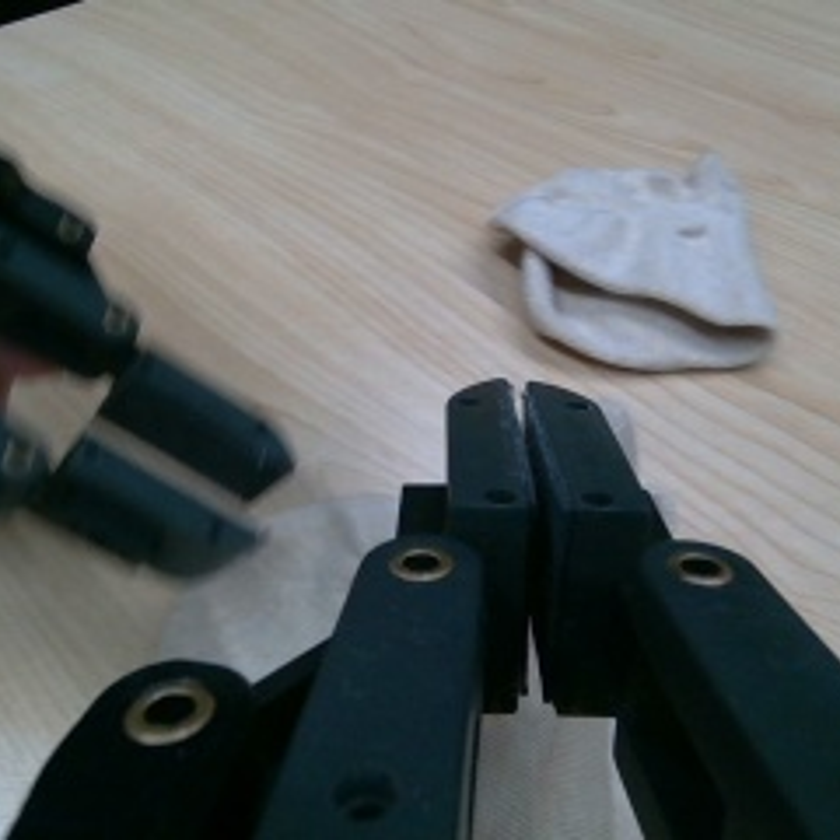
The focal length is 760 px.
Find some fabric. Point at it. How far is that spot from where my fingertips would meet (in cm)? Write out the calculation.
Where the fingertips would meet: pixel (514, 463), depth ~ 11.2 cm
Fabric: pixel (642, 285), depth ~ 23.4 cm
Forward = object depth - fingertip depth = 23.4 - 11.2 = 12.2 cm
Right of the fingertips ~ 4.9 cm
Down from the fingertips ~ -4.8 cm
Distance = sqrt(forward**2 + right**2 + down**2) = sqrt(12.2**2 + 4.9**2 + (-4.8)**2) = 14.0 cm
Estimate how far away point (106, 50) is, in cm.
38.6
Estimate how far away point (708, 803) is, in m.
0.06
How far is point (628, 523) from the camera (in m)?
0.07
